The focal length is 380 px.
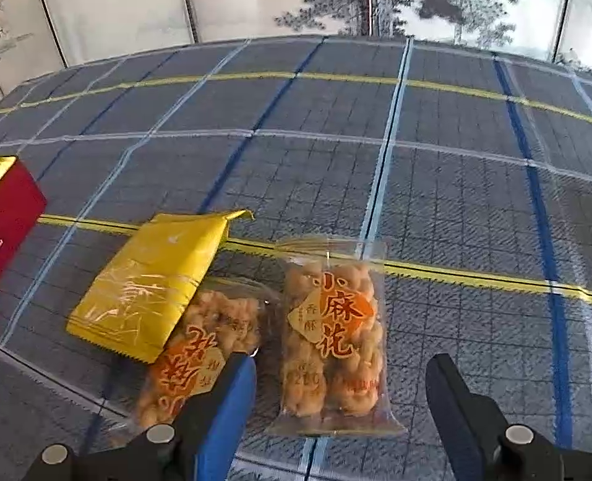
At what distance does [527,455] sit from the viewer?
5.8 centimetres

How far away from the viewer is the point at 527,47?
2.420ft

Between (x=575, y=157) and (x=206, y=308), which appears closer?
(x=206, y=308)

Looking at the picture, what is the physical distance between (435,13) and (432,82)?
0.592m

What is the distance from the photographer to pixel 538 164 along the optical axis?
0.757ft

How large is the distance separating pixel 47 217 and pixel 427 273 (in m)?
0.279

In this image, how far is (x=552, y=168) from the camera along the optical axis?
22.7cm

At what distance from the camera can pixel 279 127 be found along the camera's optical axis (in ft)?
0.945

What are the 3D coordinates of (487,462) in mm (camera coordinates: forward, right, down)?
(60, 37, 45)

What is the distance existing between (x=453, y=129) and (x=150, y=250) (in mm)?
229

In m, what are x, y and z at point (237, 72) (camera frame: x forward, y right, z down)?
(0.378, -0.066, -0.180)

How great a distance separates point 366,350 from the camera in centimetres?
14.2

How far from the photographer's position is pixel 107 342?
0.151 metres

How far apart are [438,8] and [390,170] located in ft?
2.424

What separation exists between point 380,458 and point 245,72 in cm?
37.0

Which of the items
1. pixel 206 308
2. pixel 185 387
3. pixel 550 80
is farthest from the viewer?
pixel 550 80

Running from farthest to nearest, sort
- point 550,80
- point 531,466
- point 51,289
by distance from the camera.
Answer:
1. point 550,80
2. point 51,289
3. point 531,466

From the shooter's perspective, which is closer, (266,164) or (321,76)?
(266,164)

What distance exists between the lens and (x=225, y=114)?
1.029 feet

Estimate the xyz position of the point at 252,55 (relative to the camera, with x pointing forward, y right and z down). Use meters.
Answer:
(0.408, -0.055, -0.217)

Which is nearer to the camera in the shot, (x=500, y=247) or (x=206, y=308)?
(x=206, y=308)

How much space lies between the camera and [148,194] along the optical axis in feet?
0.835

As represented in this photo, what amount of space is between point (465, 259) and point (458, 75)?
241 mm
